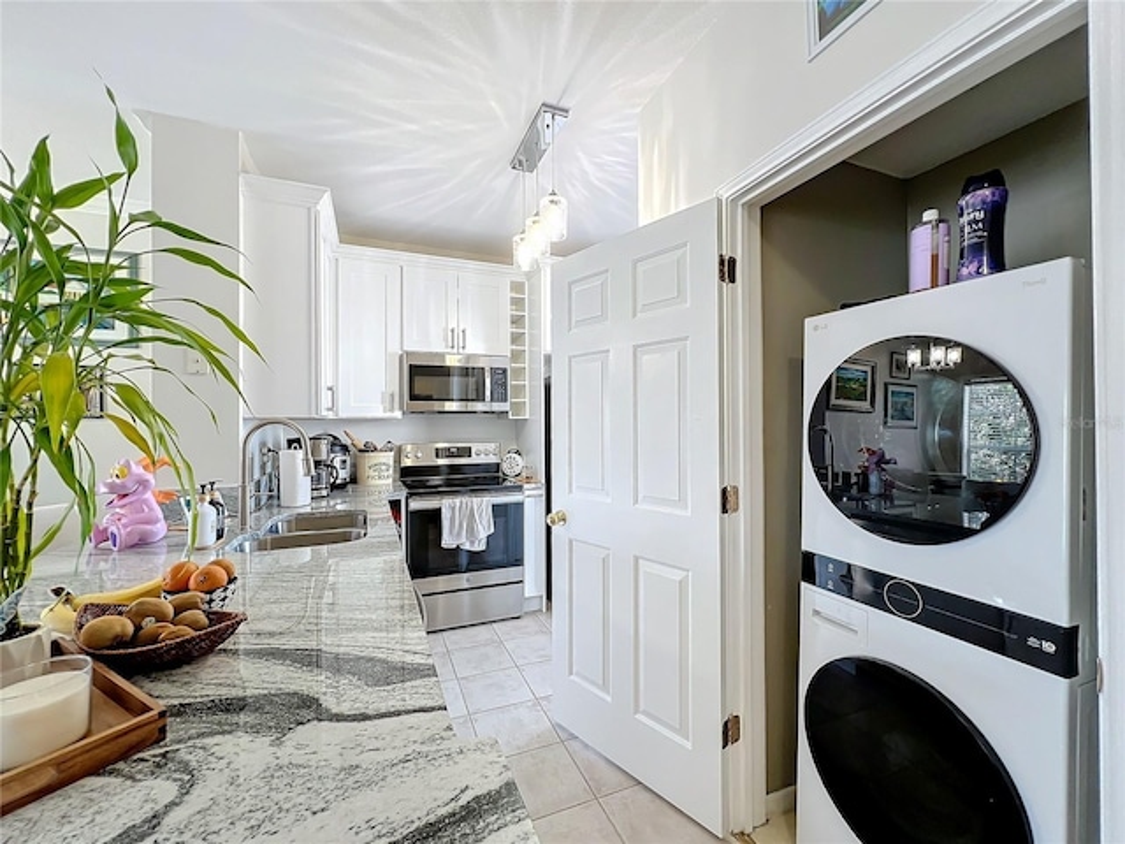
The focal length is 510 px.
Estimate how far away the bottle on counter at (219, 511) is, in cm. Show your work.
Edges: (212, 481), (222, 539)
Physical size ≈ 22.1 cm
Size in pixels = √((222 − 212)² + (539 − 481)²) = 59 px
Distance from the camera = focal length × physical size / size in pixels = 510 × 22.1 / 59 = 191.0 cm
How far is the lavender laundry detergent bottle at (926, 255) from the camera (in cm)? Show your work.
Edges: (928, 209), (928, 289)
Physical size ≈ 20.8 cm
Size in pixels = 289 − 209 = 80 px
Distance from the camera = focal length × physical size / size in pixels = 510 × 20.8 / 80 = 132.6 cm
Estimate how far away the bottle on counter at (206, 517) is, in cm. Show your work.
Edges: (204, 486), (201, 549)
Physical size ≈ 21.8 cm
Size in pixels = √((204 − 201)² + (549 − 486)²) = 63 px
Distance from the camera = focal length × physical size / size in pixels = 510 × 21.8 / 63 = 176.5 cm
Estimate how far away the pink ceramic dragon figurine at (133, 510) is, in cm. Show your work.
Edges: (130, 459), (130, 549)
Physical size ≈ 30.6 cm
Size in pixels = 549 − 459 = 90 px
Distance from the camera = focal length × physical size / size in pixels = 510 × 30.6 / 90 = 173.4 cm
